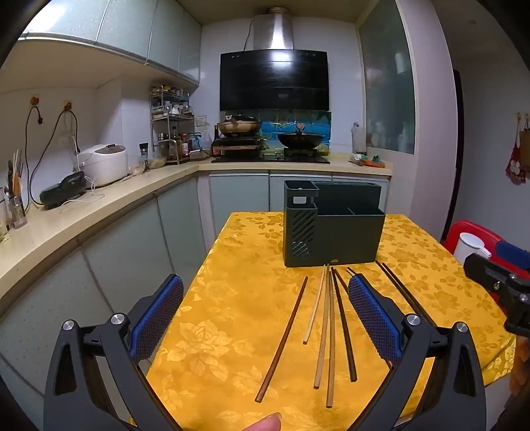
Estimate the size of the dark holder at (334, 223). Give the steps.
True size ≈ 16.8 cm
Edge pixels: (333, 264), (335, 182)
Size in the image = √((335 - 333)² + (264 - 182)²) = 82 px
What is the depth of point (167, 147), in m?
1.24
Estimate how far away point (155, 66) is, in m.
0.83
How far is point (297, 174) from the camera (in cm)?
113.4
